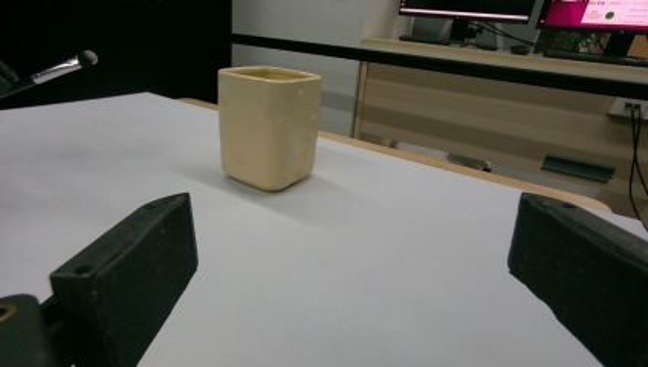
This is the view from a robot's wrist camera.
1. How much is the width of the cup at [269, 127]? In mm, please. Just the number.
99
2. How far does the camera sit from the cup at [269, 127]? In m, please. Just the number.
0.297
